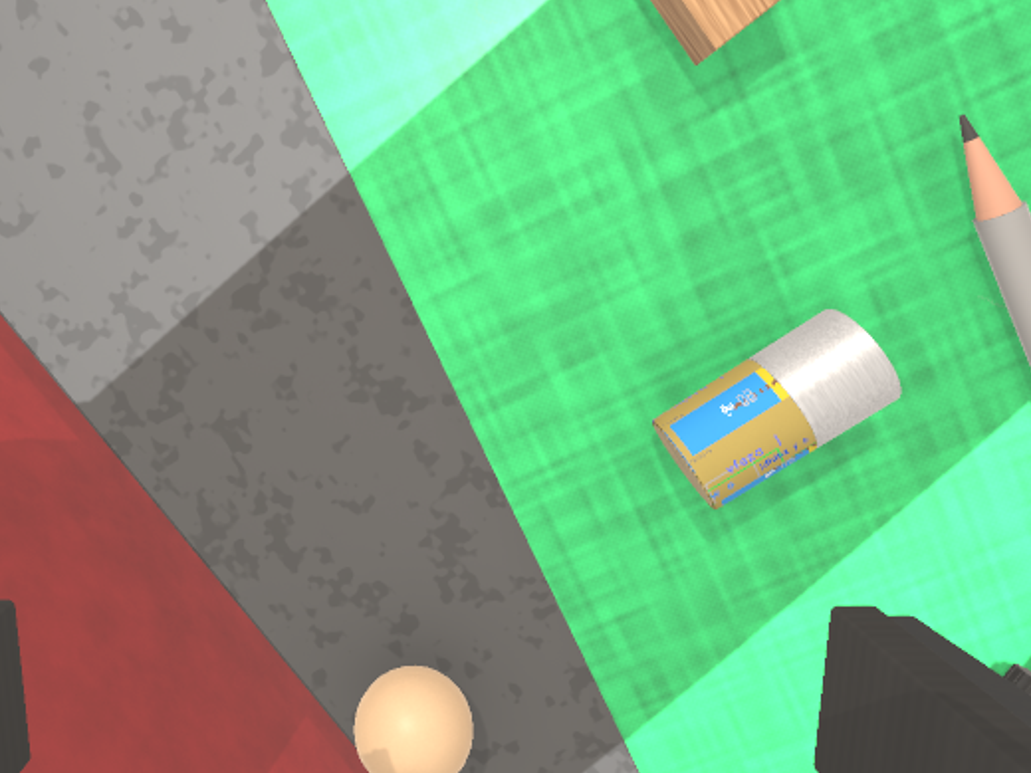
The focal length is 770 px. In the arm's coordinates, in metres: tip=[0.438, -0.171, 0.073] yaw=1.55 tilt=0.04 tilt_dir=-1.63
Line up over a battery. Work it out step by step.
Battery: pixel (778, 407)
Going straight down, the gripper lands at: (440, 415)
Error right in the picture ≈ 0.097 m
Error up in the picture ≈ 0.010 m
Picture right, in the arm's axes = (cos(yaw), sin(yaw)) = (cos(1.55), sin(1.55)) = (0.021, 1.000)
Picture up, in the arm's axes = (-sin(yaw), cos(yaw)) = (-1.000, 0.021)
Move = error right × picture right + error up × picture up = 0.097 × (0.021, 1.000) + 0.010 × (-1.000, 0.021) = (-0.008, 0.097) m
Goal = tip + move = (0.438, -0.171) + (-0.008, 0.097) = (0.430, -0.074) m
Distance to move = √((-0.008)² + 0.097²) = 0.097 m
Lined up to begin with (within 0.02 m)? 0.097 ≥ 0.02, so no
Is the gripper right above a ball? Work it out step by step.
Ball: pixel (413, 730)
Going straight down, the gripper lands at: (440, 415)
Error right in the picture ≈ -0.007 m
Error up in the picture ≈ -0.093 m
Picture right, in the arm's axes = (cos(yaw), sin(yaw)) = (cos(1.55), sin(1.55)) = (0.021, 1.000)
Picture up, in the arm's axes = (-sin(yaw), cos(yaw)) = (-1.000, 0.021)
Move = error right × picture right + error up × picture up = -0.007 × (0.021, 1.000) + (-0.093) × (-1.000, 0.021) = (0.093, -0.009) m
Goal = tip + move = (0.438, -0.171) + (0.093, -0.009) = (0.531, -0.180) m
Distance to move = √(0.093² + (-0.009)²) = 0.093 m
Lined up (within 0.02 m)? 0.093 ≥ 0.02, so no
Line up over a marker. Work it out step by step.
Marker: pixel (1010, 248)
Going straight down, the gripper lands at: (440, 415)
Error right in the picture ≈ 0.167 m
Error up in the picture ≈ 0.054 m
Picture right, in the arm's axes = (cos(yaw), sin(yaw)) = (cos(1.55), sin(1.55)) = (0.021, 1.000)
Picture up, in the arm's axes = (-sin(yaw), cos(yaw)) = (-1.000, 0.021)
Move = error right × picture right + error up × picture up = 0.167 × (0.021, 1.000) + 0.054 × (-1.000, 0.021) = (-0.050, 0.168) m
Goal = tip + move = (0.438, -0.171) + (-0.050, 0.168) = (0.388, -0.003) m
Distance to move = √((-0.050)² + 0.168²) = 0.175 m
Lined up to begin with (within 0.02 m)? 0.175 ≥ 0.02, so no
